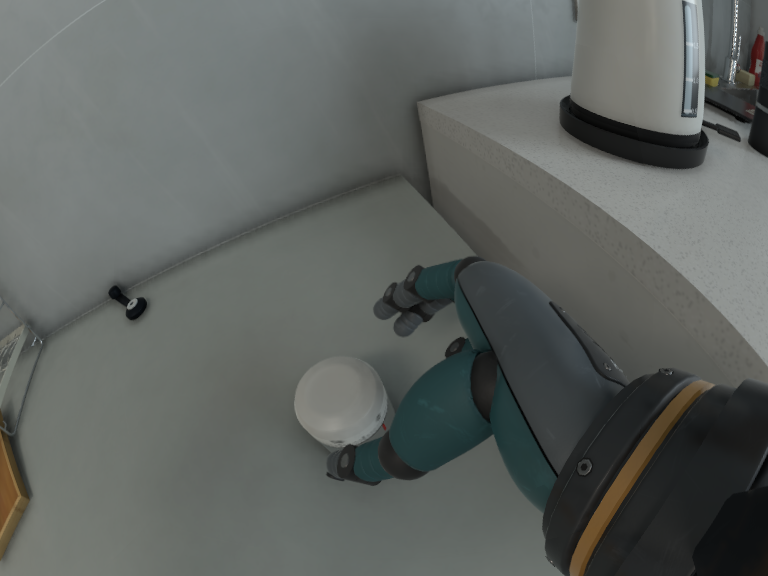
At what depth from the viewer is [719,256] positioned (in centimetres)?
15.4

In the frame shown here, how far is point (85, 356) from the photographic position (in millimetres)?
382

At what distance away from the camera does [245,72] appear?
0.350 m

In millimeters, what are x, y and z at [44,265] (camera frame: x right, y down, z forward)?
(-573, -38, 377)

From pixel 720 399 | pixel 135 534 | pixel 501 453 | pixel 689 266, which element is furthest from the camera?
pixel 135 534

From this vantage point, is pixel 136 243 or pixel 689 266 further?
pixel 136 243

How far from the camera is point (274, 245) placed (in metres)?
0.455

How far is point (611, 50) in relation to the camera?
0.669 feet

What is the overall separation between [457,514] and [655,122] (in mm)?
358

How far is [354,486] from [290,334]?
167 millimetres

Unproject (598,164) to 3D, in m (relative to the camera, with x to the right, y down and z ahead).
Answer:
(0.191, -0.110, 0.251)

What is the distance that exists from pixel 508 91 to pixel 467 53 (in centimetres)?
8.4

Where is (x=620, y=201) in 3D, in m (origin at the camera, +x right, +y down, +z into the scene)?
(0.178, -0.065, 0.211)

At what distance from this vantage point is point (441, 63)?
42.0 centimetres

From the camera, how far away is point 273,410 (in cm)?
27.7

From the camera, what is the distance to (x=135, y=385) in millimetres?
325

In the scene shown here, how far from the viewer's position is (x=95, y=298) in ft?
1.499

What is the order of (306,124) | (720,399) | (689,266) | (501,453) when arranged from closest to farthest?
(720,399) < (501,453) < (689,266) < (306,124)

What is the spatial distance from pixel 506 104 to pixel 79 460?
70.0 cm

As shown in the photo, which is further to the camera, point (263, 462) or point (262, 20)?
point (262, 20)

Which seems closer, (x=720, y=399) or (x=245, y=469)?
(x=720, y=399)

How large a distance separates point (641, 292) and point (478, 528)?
0.645 feet

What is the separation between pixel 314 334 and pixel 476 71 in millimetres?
445
